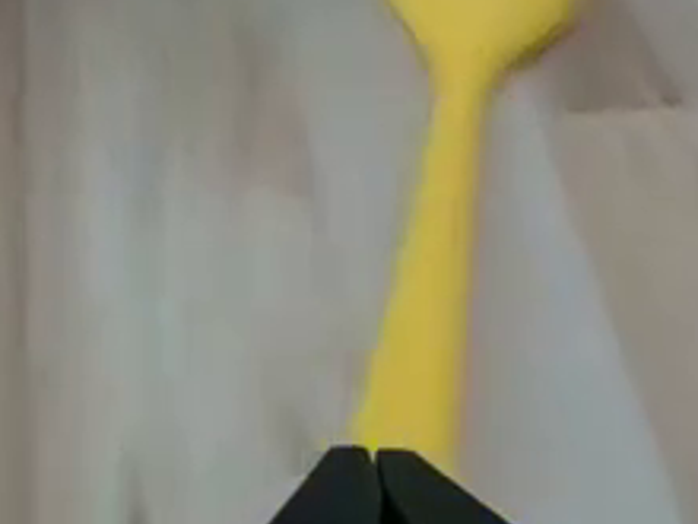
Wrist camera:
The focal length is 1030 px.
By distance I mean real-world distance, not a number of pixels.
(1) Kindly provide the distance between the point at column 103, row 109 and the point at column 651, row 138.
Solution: ~0.106m
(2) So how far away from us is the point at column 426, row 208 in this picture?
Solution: About 0.190m.
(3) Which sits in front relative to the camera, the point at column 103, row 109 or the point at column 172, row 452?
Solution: That would be the point at column 172, row 452.
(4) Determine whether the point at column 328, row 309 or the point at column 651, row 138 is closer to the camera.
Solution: the point at column 328, row 309
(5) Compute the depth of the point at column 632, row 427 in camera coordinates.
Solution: Its depth is about 0.166m.
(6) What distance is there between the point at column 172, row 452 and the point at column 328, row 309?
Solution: About 0.036m.
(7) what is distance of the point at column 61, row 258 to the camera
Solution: Maybe 0.178m.
